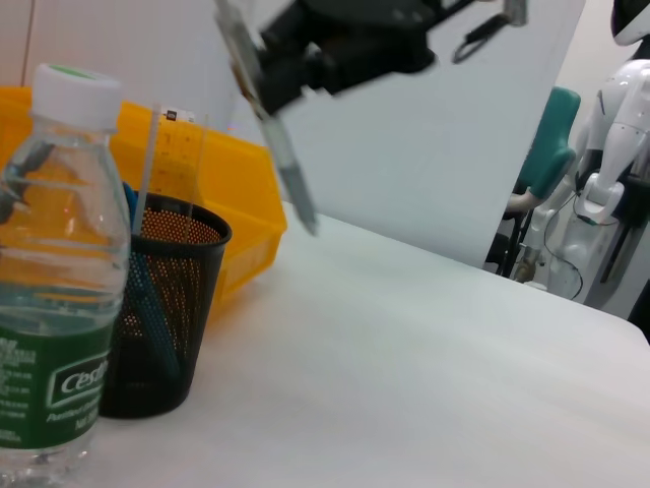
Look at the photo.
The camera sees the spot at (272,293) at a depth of 54.7 cm.
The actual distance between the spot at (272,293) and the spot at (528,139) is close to 42.2 cm.
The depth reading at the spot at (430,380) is 47.2 cm.
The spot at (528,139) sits 78.2 cm from the camera.
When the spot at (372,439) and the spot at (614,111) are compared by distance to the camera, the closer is the spot at (372,439).
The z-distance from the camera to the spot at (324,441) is 36.2 cm.
